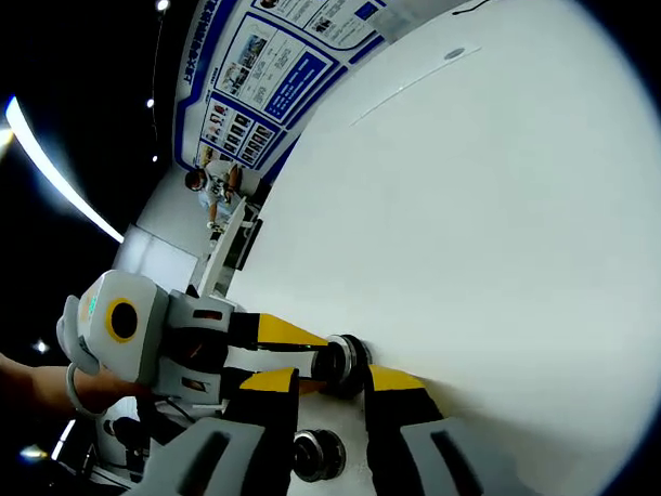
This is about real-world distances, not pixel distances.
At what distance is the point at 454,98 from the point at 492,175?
0.132 metres

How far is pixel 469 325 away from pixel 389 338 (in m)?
0.052

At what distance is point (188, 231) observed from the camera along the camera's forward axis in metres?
3.598

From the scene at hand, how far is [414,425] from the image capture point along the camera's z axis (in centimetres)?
5.7

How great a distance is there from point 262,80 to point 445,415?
2733mm

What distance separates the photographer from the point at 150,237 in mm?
3247

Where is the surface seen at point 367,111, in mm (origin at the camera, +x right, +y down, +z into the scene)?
(68, -254, 365)

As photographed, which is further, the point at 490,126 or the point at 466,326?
the point at 490,126

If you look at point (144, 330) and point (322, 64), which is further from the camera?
point (322, 64)

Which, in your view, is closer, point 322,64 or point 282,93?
point 322,64

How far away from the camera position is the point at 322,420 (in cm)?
13.4

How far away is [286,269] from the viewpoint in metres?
0.318

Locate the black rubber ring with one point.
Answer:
(344, 364)

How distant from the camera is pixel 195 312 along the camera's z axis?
0.471ft

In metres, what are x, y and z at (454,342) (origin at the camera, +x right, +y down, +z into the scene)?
(0.062, 0.047, 0.096)

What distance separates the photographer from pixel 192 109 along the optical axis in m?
2.337

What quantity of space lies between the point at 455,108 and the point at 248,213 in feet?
7.298

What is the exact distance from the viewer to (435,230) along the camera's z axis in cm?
14.1
